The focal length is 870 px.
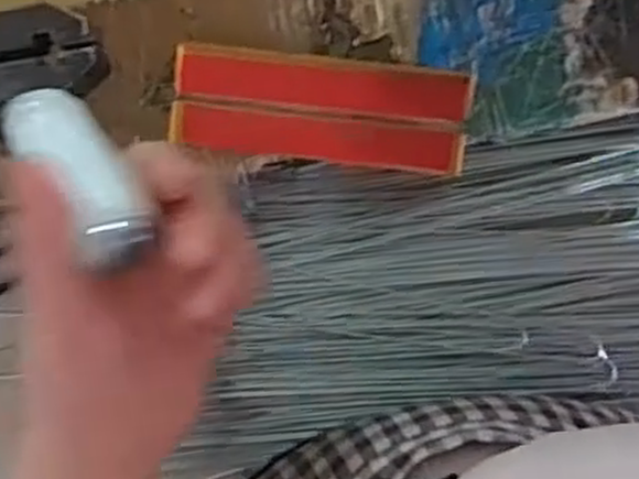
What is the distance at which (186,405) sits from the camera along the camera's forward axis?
0.33 metres

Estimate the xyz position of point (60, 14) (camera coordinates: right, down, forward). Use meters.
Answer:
(-0.097, -0.084, 0.329)

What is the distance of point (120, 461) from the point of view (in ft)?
1.02

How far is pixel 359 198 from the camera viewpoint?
0.47m

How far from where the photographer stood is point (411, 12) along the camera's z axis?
1.434 feet

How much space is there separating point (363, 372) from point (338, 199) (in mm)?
96

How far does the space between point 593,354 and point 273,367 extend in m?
0.17

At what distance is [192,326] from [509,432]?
0.556 feet

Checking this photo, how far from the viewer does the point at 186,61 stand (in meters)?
0.43

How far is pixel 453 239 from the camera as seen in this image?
0.47m

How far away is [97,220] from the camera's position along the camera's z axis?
26.7 centimetres

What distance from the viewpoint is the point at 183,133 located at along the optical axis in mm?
424

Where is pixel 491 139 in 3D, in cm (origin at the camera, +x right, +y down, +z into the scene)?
(8.3, -4.8, 44.2)

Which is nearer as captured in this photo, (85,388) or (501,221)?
(85,388)

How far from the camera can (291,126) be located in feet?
1.41

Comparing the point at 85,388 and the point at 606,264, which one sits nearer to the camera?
the point at 85,388

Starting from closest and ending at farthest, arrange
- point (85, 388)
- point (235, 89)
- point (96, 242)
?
1. point (96, 242)
2. point (85, 388)
3. point (235, 89)

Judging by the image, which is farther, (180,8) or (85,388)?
(180,8)

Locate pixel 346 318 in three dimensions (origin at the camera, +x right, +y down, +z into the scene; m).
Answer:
(0.014, 0.043, 0.478)

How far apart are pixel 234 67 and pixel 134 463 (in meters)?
0.20

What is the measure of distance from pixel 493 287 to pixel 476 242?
26mm

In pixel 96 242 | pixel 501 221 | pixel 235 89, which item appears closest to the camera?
pixel 96 242

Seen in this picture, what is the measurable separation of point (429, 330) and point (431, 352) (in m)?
0.01
